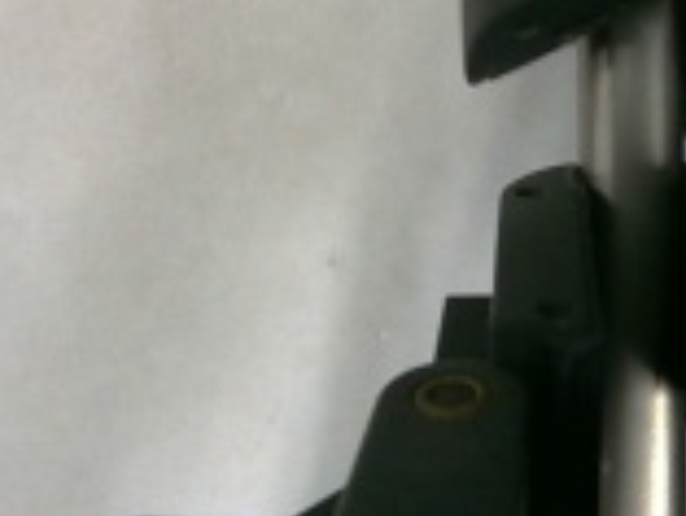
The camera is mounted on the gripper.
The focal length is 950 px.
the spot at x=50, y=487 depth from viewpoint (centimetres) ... 15.5
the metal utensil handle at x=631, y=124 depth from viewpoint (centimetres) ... 8.9
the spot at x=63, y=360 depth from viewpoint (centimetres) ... 15.2
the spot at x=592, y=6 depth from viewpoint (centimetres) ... 8.8
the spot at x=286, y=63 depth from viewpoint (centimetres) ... 14.4
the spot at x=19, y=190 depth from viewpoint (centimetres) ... 14.7
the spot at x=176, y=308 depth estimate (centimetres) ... 15.1
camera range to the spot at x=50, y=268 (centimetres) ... 14.9
